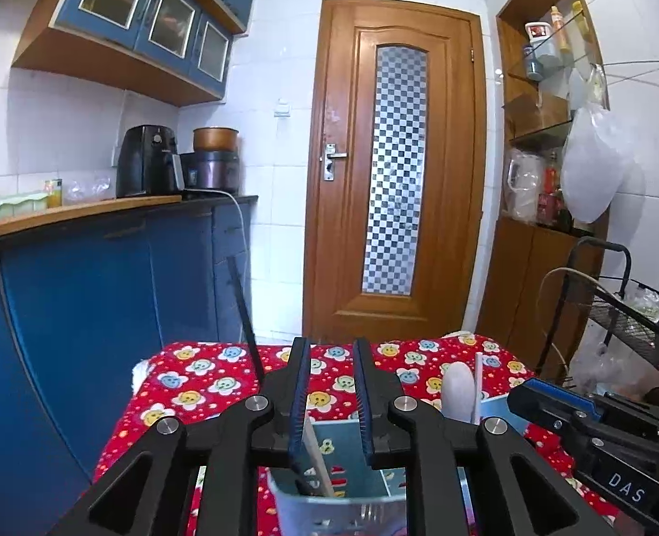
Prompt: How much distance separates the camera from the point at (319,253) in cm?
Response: 144.5

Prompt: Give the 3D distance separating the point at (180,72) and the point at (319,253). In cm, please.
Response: 107.9

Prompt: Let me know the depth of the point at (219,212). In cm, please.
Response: 110.2

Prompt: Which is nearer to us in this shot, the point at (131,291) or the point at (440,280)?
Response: point at (131,291)

